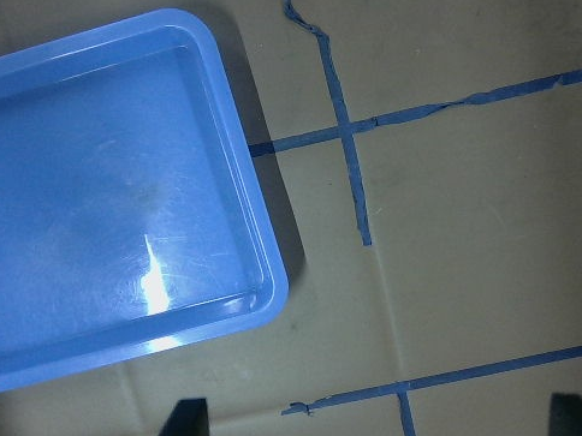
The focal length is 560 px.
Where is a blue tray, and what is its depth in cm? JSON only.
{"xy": [111, 239], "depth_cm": 48.6}
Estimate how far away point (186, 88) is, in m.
0.458
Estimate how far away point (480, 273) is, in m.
0.484
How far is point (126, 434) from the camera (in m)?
0.524
